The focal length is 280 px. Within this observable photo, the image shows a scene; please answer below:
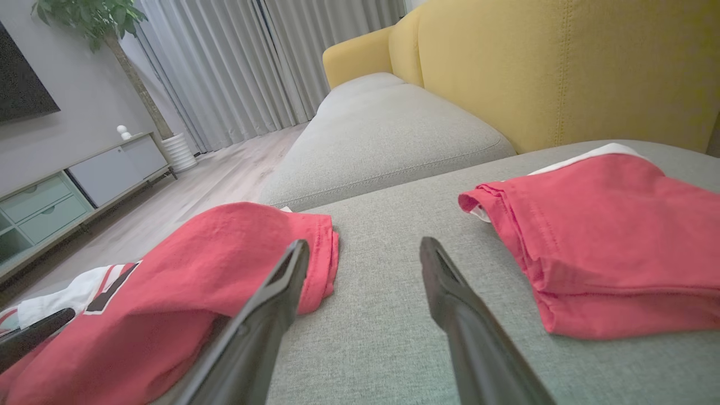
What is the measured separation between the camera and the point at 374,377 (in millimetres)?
155

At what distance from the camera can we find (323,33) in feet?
10.03

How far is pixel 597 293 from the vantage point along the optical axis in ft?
0.48

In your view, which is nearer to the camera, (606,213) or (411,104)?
(606,213)

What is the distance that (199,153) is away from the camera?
3.68m

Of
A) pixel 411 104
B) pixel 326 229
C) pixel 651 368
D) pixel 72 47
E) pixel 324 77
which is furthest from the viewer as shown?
pixel 324 77

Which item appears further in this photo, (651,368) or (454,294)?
(651,368)

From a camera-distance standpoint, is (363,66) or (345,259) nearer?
(345,259)

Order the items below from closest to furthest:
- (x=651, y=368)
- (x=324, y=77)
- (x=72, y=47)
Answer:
(x=651, y=368) < (x=72, y=47) < (x=324, y=77)

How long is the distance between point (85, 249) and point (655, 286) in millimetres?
2539

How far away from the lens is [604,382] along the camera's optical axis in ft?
0.41

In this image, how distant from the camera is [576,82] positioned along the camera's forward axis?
41.3 centimetres

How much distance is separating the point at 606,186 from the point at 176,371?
0.33 meters

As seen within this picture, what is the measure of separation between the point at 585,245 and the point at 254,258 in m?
0.22

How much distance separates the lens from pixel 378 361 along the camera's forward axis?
162 millimetres

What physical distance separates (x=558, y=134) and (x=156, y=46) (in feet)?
13.71

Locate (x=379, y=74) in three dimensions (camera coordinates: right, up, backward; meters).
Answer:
(0.159, 1.222, -2.243)

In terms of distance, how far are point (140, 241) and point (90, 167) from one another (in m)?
0.89

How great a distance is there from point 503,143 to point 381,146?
9.37 inches

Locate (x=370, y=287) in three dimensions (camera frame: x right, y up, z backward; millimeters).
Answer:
(8, -48, -212)

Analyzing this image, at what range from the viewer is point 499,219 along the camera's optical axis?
19.0cm

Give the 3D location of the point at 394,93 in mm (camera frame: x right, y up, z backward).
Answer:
(133, 517, -1090)

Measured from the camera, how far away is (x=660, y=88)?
0.40 metres
